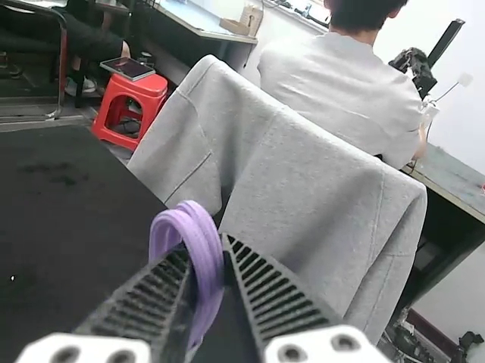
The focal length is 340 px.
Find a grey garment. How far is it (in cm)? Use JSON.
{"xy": [314, 202], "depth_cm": 57.3}
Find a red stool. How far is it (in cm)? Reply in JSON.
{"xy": [147, 91], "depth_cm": 170.1}
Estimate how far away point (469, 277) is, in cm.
159.3
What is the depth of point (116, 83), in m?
1.699
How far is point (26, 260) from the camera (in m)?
0.420
